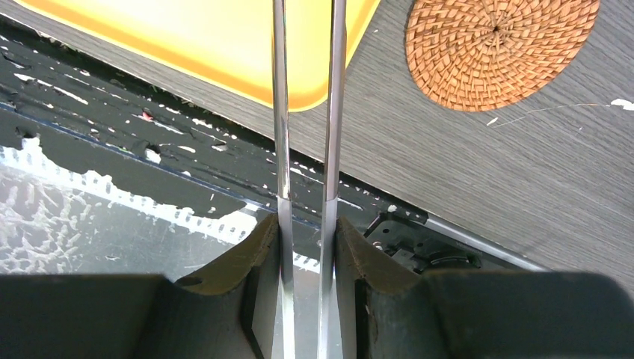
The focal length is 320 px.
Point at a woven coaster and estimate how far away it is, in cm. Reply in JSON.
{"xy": [490, 48], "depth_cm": 19.9}
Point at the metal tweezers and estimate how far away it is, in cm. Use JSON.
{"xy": [287, 248], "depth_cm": 12.6}
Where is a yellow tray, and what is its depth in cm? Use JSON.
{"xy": [205, 37], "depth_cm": 20.9}
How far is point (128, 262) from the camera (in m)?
0.370
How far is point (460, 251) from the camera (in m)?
0.319
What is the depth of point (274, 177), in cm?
28.3
